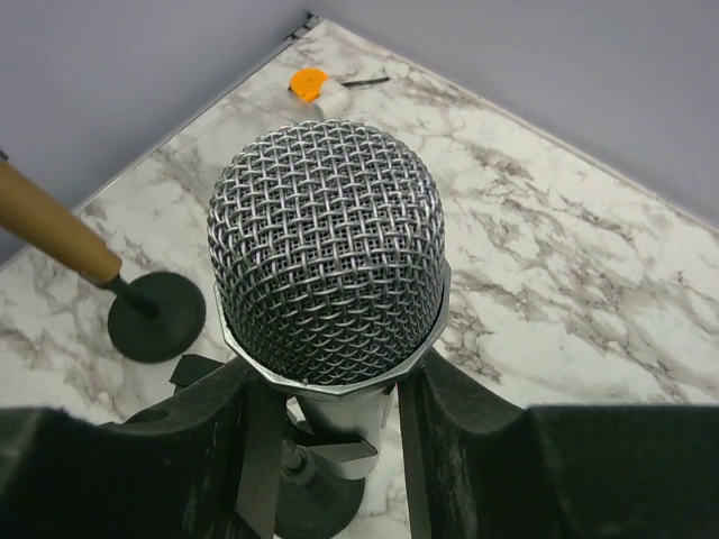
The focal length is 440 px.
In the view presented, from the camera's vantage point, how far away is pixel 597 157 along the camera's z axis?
0.60 metres

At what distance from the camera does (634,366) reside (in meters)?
0.48

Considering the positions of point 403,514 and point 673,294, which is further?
point 673,294

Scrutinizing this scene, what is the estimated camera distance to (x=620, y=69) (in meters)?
0.50

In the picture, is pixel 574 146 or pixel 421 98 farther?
pixel 421 98

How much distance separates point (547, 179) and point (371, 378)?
0.57m

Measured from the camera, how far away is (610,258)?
53.3cm

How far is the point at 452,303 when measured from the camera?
1.682ft

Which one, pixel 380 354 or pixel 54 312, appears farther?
pixel 54 312

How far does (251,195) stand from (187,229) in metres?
0.53

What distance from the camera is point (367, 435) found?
0.14 m

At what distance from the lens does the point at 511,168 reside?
1.945 ft

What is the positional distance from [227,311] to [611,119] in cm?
60.6

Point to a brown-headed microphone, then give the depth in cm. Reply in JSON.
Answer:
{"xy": [51, 230], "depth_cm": 27.6}

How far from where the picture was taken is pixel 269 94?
660 millimetres

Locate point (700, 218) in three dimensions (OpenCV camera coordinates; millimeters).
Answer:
(430, -68, 554)

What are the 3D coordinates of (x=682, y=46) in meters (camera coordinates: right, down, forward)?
(0.324, -0.228, 0.442)

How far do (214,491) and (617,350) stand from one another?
52.1 centimetres
